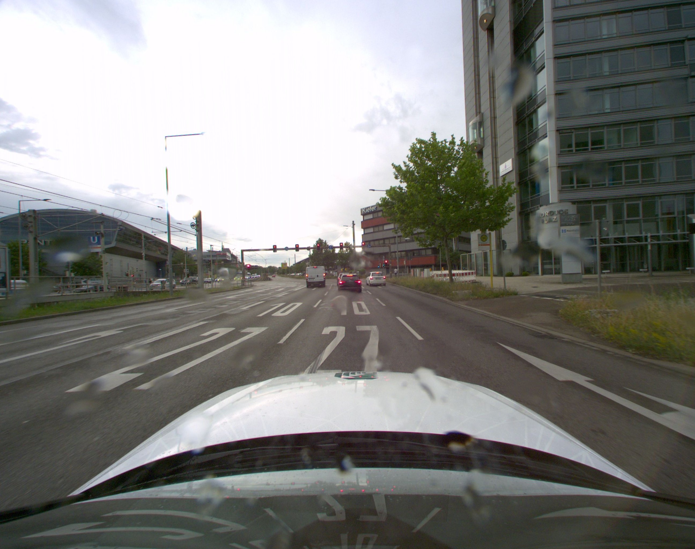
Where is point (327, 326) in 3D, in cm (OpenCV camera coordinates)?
(-70, 151, 741)

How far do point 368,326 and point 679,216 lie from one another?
3495 centimetres

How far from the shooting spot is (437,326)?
7.10 metres

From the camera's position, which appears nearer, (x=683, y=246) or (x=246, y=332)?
(x=246, y=332)

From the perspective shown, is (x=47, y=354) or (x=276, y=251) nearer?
(x=47, y=354)

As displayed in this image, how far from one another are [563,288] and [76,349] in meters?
19.6

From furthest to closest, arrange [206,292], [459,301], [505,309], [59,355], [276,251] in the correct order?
[276,251] → [206,292] → [459,301] → [505,309] → [59,355]

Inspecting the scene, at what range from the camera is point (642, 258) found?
24112mm

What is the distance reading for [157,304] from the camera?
13843 millimetres

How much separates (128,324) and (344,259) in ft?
180

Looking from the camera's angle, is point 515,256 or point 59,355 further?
point 515,256

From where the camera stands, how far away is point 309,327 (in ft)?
24.9

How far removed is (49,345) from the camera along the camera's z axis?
5.91 m

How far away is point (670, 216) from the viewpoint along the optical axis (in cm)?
2494

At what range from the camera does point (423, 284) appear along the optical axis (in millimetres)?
18742

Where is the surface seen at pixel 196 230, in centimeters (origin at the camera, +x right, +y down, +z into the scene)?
(-1396, -378, 2333)

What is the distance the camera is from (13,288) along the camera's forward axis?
10877 mm

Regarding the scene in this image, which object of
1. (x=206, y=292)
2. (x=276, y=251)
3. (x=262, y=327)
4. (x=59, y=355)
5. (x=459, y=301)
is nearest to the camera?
(x=59, y=355)

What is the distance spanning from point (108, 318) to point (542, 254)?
1258 inches

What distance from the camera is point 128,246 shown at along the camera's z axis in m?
70.0

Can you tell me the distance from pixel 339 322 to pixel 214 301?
1036cm

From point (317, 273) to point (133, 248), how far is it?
7411cm

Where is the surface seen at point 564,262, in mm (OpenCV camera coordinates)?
(13760, -681, 16853)
